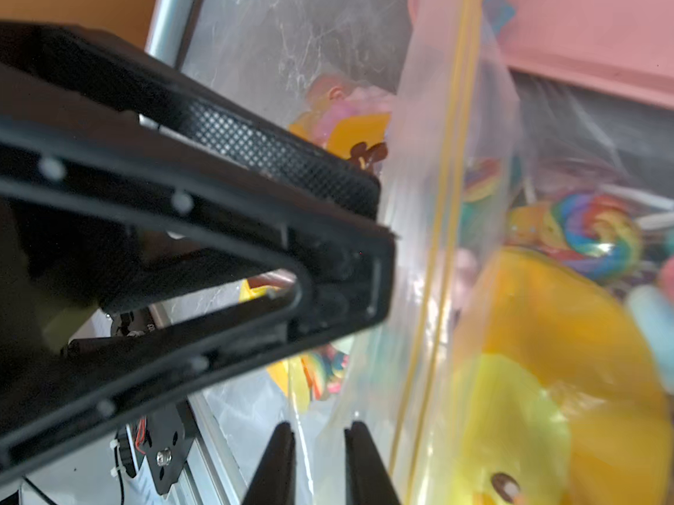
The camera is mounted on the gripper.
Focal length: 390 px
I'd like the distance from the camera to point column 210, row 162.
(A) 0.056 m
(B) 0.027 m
A
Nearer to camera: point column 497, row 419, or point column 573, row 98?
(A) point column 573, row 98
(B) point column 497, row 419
B
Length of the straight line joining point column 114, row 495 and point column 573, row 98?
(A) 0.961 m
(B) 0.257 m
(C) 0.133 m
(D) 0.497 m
D
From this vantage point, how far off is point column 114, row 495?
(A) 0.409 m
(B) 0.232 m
A
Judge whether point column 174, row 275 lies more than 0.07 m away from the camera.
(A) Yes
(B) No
A
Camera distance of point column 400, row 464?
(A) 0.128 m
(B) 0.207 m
A
